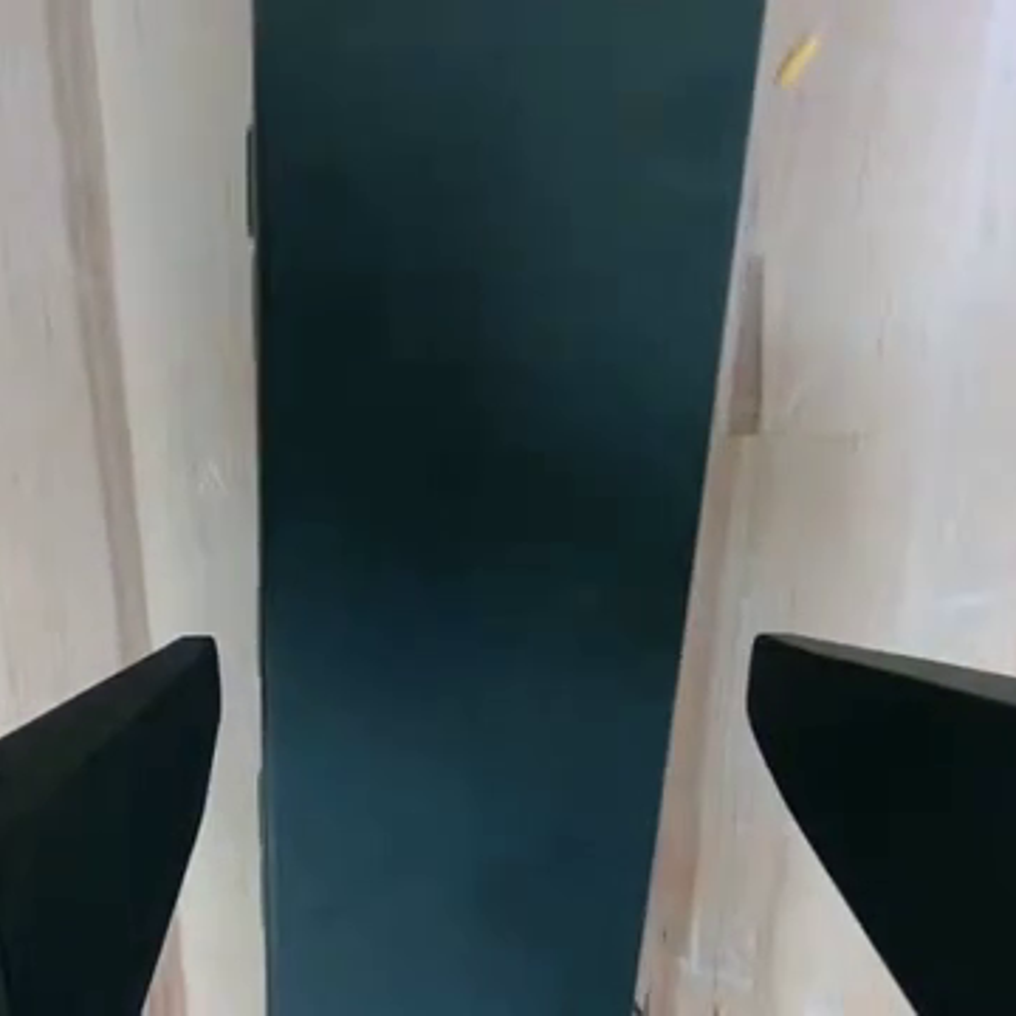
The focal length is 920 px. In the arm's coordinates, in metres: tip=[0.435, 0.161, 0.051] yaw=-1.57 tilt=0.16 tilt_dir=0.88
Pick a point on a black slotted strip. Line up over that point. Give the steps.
Black slotted strip: at (495, 424)
Where the gripper would land: (484, 658)
Offset right in the picture ≈ 0.001 m
Offset up in the picture ≈ 0.029 m
Picture right, in the arm's axes = (cos(yaw), sin(yaw)) = (cos(-1.57), sin(-1.57)) = (0.001, -1.000)
Picture up, in the arm's axes = (-sin(yaw), cos(yaw)) = (1.000, 0.001)
Move = offset right × picture right + offset up × picture up = 0.001 × (0.001, -1.000) + 0.029 × (1.000, 0.001) = (0.029, -0.001) m
Goal = tip + move = (0.435, 0.161) + (0.029, -0.001) = (0.464, 0.160) m
Distance to move = √(0.029² + (-0.001)²) = 0.029 m
Already lined up (within 0.02 m)? 0.029 ≥ 0.02, so no
